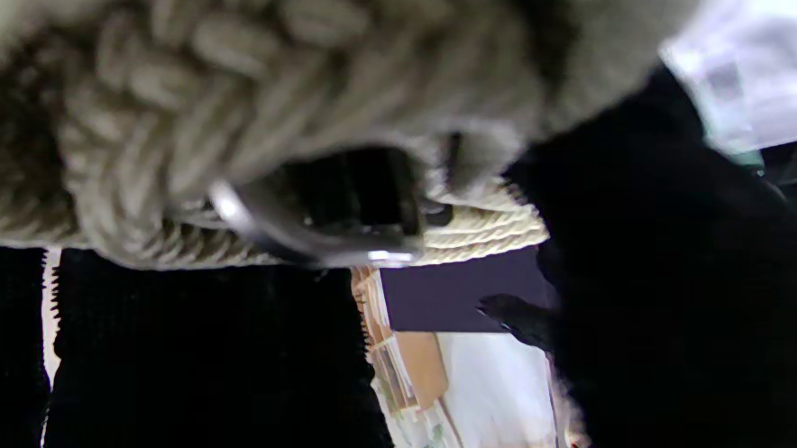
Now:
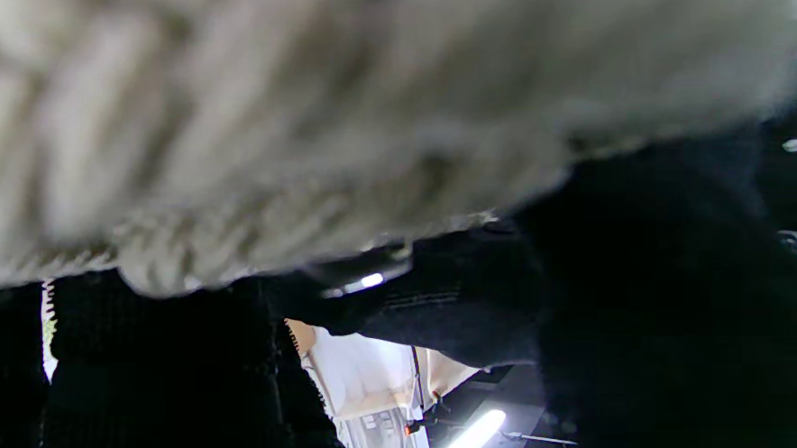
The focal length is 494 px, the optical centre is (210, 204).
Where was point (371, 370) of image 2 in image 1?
[505, 420]
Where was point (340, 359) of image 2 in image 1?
[473, 407]
